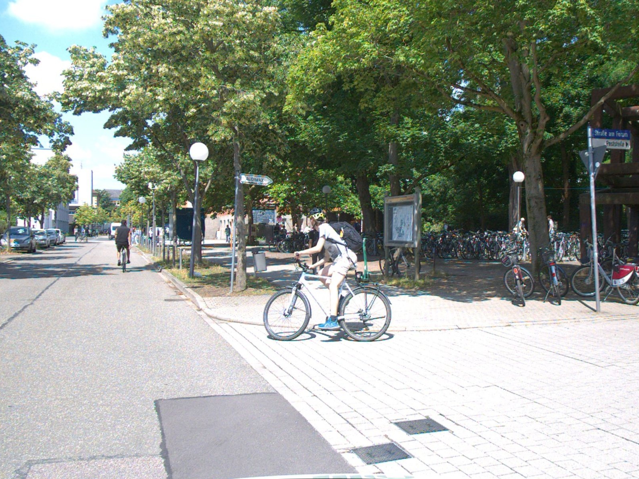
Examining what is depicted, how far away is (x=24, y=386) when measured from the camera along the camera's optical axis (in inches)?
244

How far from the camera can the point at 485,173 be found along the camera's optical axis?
48070mm

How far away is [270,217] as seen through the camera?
234 ft

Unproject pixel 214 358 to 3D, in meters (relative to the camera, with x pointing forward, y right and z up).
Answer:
(7.85, -1.27, -1.37)

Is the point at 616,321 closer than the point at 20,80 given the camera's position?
Yes

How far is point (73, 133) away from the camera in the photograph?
22910mm

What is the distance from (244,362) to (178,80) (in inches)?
313

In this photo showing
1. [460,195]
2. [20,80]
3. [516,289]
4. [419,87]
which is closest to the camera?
[516,289]

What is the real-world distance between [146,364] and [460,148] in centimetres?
1595

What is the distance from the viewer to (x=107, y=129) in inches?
973

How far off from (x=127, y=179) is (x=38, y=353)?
141 ft

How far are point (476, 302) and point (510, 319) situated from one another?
7.43 feet

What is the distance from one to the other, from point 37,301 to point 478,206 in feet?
126

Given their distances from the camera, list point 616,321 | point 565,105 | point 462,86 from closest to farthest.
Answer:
1. point 616,321
2. point 462,86
3. point 565,105

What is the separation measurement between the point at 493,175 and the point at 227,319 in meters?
34.8

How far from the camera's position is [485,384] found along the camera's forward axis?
6.49m

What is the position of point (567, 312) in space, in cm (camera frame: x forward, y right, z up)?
(1033, 400, -112)

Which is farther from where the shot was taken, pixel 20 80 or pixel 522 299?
pixel 20 80

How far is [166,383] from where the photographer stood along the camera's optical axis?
659cm

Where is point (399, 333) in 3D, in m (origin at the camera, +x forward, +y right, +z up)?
(8.51, 1.06, -1.18)

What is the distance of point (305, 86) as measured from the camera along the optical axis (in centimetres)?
1273

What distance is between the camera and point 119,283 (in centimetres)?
1878

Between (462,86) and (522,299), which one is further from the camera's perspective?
(462,86)
